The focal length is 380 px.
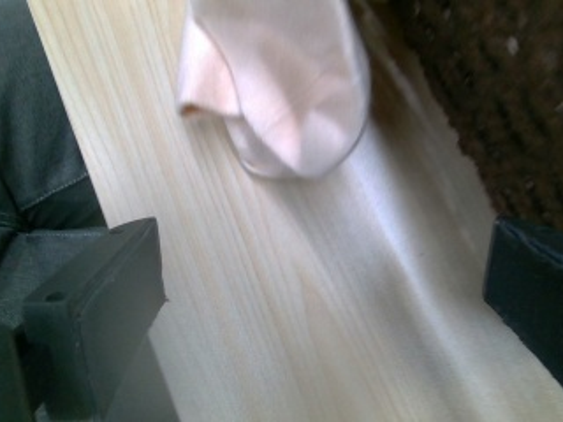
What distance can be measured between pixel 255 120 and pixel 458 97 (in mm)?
77

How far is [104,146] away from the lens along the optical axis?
0.178 meters

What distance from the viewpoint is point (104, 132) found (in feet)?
0.587

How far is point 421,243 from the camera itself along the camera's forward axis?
15.4 centimetres

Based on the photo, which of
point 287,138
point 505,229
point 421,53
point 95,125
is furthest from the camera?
point 95,125

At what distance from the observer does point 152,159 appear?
0.174 metres

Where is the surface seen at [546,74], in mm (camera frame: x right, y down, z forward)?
(71, -37, 100)

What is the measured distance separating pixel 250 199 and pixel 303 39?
6.8 cm

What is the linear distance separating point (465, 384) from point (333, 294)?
2.37 inches

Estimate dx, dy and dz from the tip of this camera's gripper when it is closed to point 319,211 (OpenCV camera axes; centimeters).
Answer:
(0.5, -0.6, 4.9)

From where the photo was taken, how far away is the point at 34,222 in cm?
32.0

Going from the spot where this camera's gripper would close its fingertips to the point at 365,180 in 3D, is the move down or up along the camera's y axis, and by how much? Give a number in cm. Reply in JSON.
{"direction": "up", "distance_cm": 1.9}

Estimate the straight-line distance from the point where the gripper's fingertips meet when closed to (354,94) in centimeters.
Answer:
4.4

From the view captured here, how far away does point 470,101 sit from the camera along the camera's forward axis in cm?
13.7

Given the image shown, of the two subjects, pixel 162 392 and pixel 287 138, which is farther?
pixel 162 392

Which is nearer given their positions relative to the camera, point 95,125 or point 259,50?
point 259,50

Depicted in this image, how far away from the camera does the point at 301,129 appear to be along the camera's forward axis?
133mm

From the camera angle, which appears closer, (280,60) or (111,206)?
(280,60)

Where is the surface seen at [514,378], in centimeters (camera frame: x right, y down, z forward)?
(8.9, 6.4, 14.3)

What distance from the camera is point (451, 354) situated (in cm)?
14.7

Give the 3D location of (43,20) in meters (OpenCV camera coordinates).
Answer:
(-0.120, -0.096, 0.192)

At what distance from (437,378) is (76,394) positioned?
0.131 meters

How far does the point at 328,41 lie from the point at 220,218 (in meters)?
0.084

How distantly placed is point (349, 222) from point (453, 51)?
0.075 m

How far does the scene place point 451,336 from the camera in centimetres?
14.8

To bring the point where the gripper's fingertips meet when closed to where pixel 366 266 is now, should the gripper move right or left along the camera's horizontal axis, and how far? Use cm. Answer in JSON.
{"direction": "right", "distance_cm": 2.4}

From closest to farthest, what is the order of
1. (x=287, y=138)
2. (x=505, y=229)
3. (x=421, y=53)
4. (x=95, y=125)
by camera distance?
(x=505, y=229) < (x=287, y=138) < (x=421, y=53) < (x=95, y=125)
